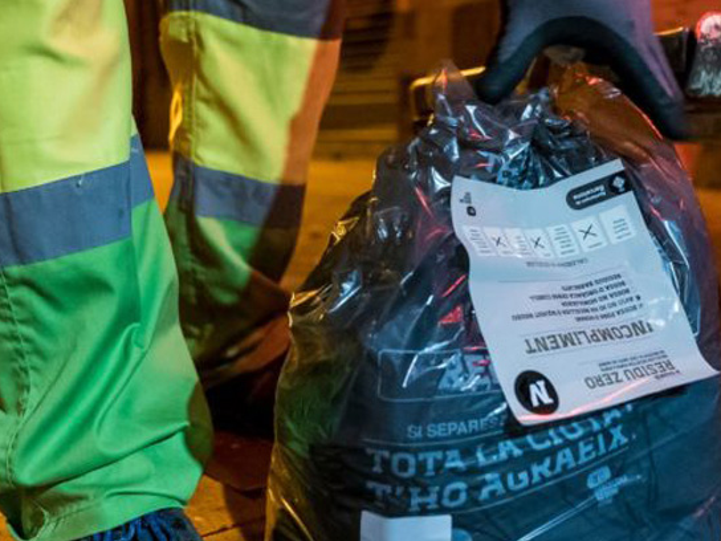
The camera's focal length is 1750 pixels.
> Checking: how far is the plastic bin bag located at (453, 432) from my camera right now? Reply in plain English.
Measured from the camera, the plastic bin bag located at (453, 432) is 65.5 inches away.
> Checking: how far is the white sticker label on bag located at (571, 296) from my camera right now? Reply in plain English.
Measured from the camera, the white sticker label on bag located at (571, 296) is 68.0 inches away.
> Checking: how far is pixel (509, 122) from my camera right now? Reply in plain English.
Measured from the camera, pixel (509, 122) is 71.5 inches away.
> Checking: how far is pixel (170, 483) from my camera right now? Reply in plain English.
Measured from the camera, pixel (170, 483) is 71.1 inches away.
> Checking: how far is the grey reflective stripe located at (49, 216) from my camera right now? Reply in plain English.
Measured from the camera, the grey reflective stripe located at (49, 216) is 67.9 inches away.
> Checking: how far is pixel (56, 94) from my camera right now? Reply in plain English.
Measured from the camera, pixel (56, 94) is 67.7 inches away.
